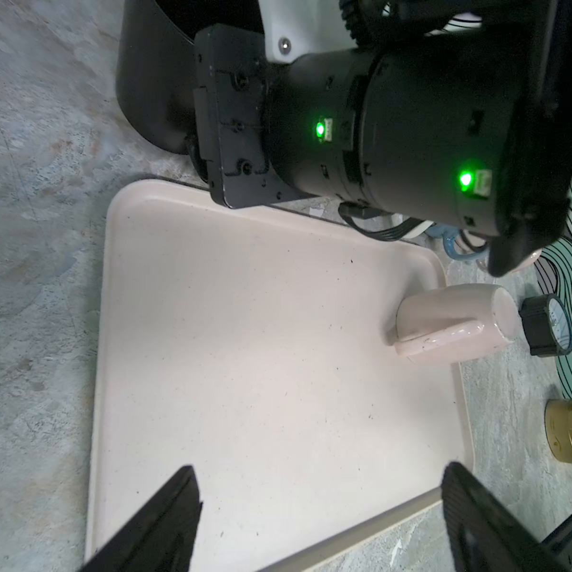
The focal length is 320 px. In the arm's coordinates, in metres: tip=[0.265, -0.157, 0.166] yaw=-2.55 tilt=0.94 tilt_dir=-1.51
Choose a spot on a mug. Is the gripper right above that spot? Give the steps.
Mug: pixel (454, 322)
Where the gripper would land: (183, 439)
Offset right in the picture ≈ 0.223 m
Offset up in the picture ≈ 0.090 m
Picture right, in the arm's axes = (cos(yaw), sin(yaw)) = (cos(-2.55), sin(-2.55)) = (-0.830, -0.558)
Picture up, in the arm's axes = (-sin(yaw), cos(yaw)) = (0.558, -0.830)
Move = offset right · picture right + offset up · picture up = 0.223 · (-0.830, -0.558) + 0.090 · (0.558, -0.830) = (-0.135, -0.199) m
New position = tip + move = (0.265, -0.157) + (-0.135, -0.199) = (0.130, -0.356) m
Distance to move = √((-0.135)² + (-0.199)²) = 0.240 m
Lined up (within 0.02 m)? 0.240 ≥ 0.02, so no
